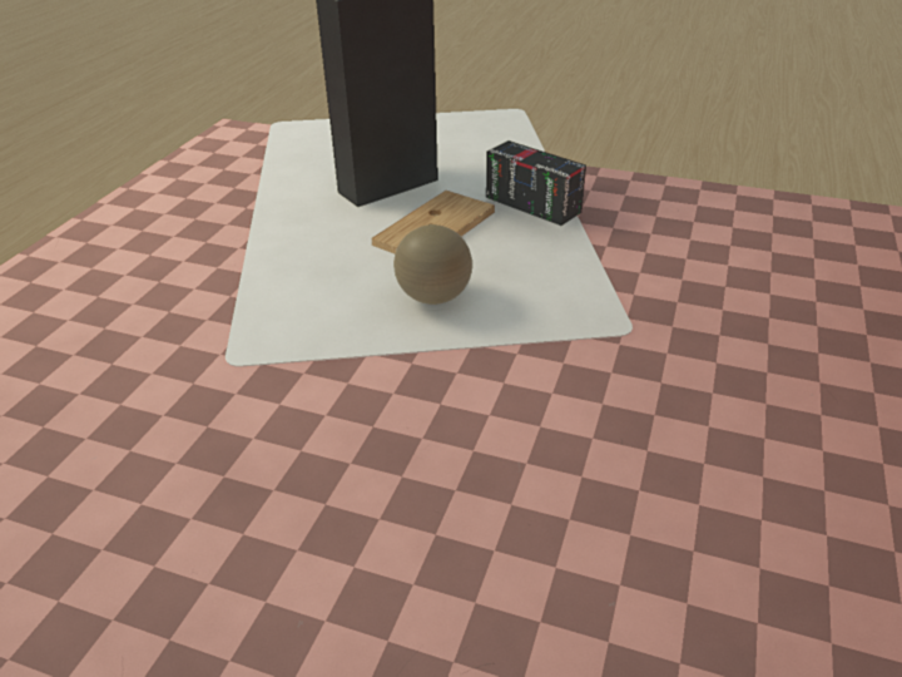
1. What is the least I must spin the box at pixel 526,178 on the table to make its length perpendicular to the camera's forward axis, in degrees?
41
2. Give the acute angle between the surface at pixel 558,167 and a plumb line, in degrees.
88
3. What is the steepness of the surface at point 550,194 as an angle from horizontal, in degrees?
90
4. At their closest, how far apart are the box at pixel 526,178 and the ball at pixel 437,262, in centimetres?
14.0
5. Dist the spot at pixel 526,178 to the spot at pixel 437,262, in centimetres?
19.8
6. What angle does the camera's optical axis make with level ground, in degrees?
37
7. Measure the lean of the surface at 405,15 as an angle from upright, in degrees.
0
